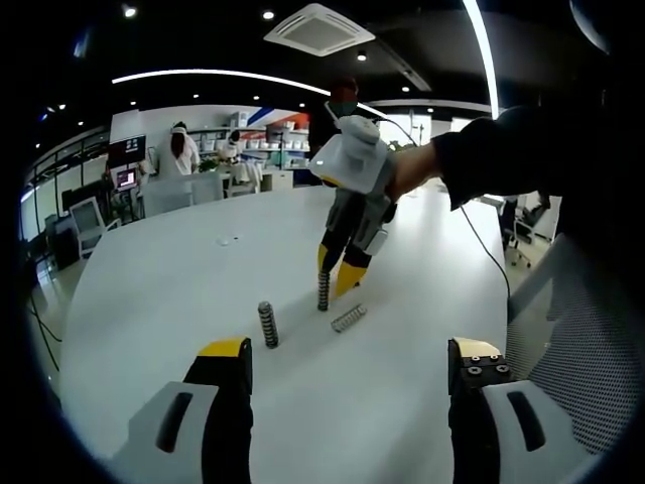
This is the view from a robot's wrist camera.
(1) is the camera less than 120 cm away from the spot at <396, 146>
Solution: Yes
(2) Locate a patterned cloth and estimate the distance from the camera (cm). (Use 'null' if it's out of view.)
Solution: null
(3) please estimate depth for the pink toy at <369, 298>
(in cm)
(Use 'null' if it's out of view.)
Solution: null
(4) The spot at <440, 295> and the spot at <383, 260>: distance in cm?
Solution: 14.8 cm
